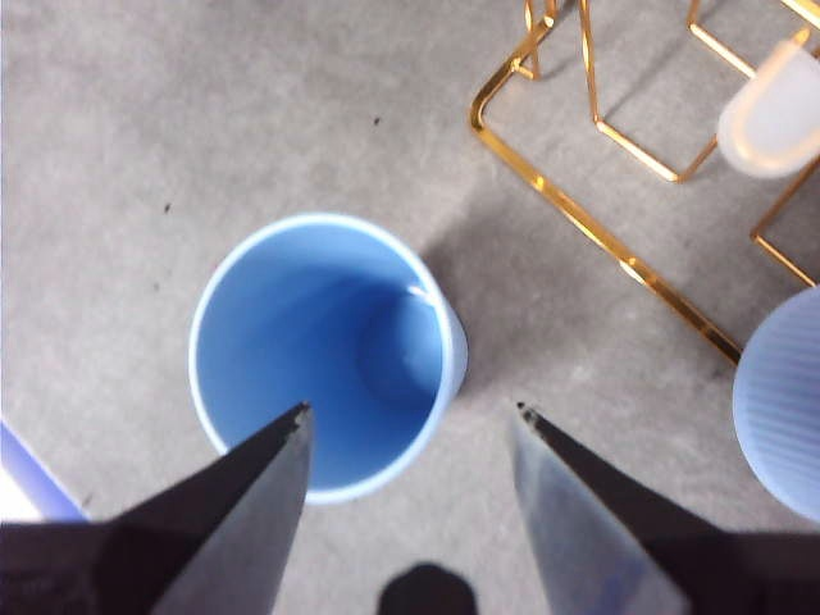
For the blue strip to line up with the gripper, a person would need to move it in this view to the right.
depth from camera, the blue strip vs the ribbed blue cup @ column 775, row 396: farther
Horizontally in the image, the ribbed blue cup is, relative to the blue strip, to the right.
